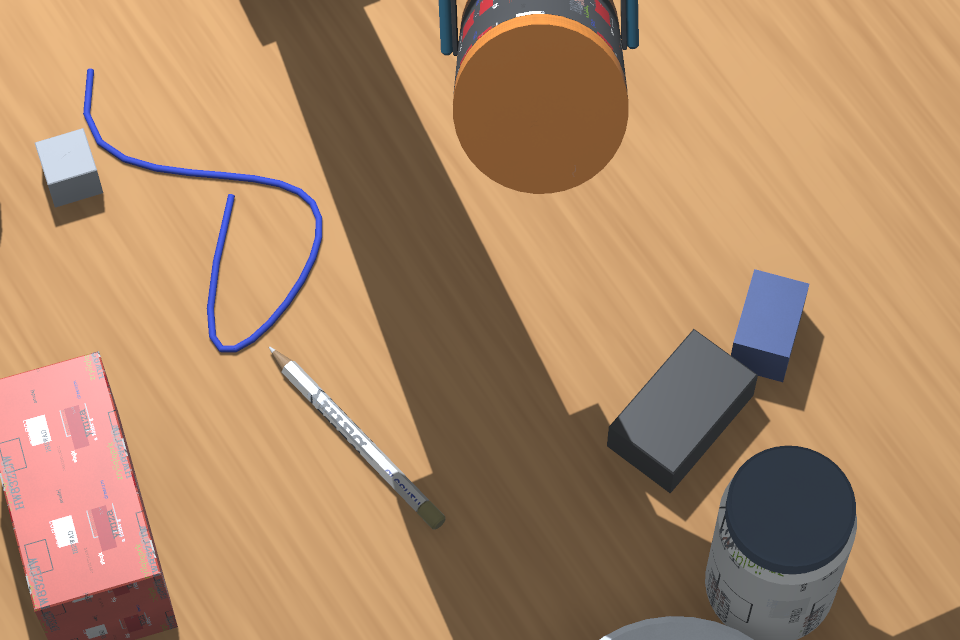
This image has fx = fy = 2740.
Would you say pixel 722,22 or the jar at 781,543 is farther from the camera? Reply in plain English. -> Ranking pixel 722,22 and the jar at 781,543 by depth, the farther comes out as pixel 722,22.
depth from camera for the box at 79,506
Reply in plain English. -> The box at 79,506 sits 4.2 ft from the camera.
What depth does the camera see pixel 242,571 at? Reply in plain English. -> The distance between the lens and pixel 242,571 is 4.5 ft.
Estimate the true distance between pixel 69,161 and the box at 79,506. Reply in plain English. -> The actual distance between pixel 69,161 and the box at 79,506 is close to 0.7 ft.
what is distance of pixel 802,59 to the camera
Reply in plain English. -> Relative to the camera, pixel 802,59 sits at a depth of 4.9 ft.
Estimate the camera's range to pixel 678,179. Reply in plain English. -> Pixel 678,179 appears at a camera distance of 4.8 ft.
